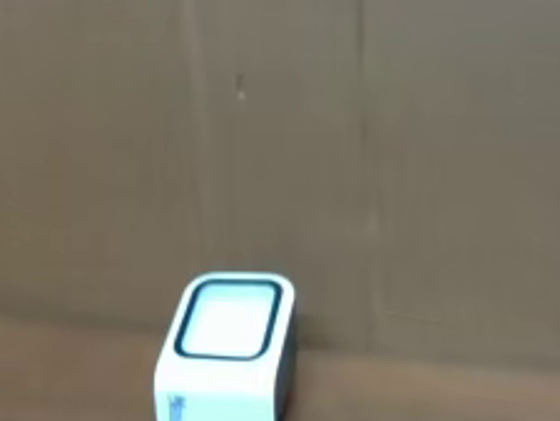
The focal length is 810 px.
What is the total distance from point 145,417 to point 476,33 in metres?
0.377

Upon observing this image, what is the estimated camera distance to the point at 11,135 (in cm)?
75.5

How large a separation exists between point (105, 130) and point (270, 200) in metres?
0.163

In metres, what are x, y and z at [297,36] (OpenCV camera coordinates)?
(0.011, -0.132, 0.635)

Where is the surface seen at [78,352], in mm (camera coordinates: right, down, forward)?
(-191, 134, 739)

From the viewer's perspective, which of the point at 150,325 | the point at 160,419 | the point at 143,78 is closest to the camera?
the point at 160,419

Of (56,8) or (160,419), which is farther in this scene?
(56,8)

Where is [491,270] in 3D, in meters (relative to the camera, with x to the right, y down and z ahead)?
(0.162, 0.048, 0.645)

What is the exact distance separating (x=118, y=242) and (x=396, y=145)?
0.916 feet

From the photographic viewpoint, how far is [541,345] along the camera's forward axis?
0.652 m

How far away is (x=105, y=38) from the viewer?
689mm

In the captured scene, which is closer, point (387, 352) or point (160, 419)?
point (160, 419)

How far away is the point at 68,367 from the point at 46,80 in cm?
26.0

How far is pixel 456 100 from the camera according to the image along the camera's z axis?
61.2 centimetres

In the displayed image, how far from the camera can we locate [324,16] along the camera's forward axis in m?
0.623

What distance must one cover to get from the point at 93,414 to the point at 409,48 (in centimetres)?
37.3

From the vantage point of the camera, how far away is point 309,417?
1.999 feet

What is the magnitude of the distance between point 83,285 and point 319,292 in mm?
244

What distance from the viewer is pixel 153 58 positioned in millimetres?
681

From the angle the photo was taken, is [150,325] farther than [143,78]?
Yes

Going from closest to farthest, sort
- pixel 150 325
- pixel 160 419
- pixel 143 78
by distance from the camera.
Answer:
1. pixel 160 419
2. pixel 143 78
3. pixel 150 325

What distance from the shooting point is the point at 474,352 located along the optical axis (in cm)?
67.1

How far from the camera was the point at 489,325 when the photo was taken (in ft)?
2.165
